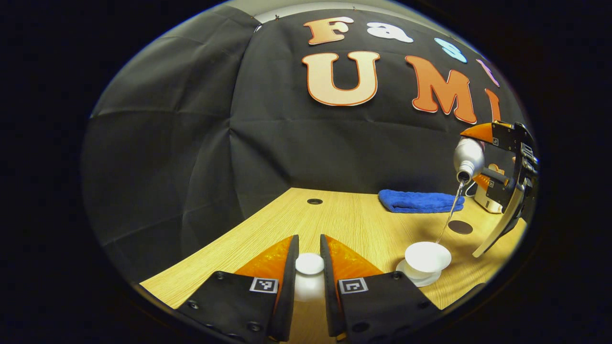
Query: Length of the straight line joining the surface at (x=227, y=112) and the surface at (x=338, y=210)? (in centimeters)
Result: About 64.1 centimeters.
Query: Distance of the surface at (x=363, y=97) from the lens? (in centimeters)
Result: The surface at (x=363, y=97) sits about 49.6 centimeters away.
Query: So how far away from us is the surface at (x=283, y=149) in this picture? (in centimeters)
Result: About 65.6 centimeters.
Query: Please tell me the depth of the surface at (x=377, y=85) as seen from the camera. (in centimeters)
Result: 45.5 centimeters or so.
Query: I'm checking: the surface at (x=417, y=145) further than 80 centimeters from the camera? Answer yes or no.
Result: No.
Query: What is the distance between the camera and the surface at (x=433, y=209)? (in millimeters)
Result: Approximately 395 millimeters.
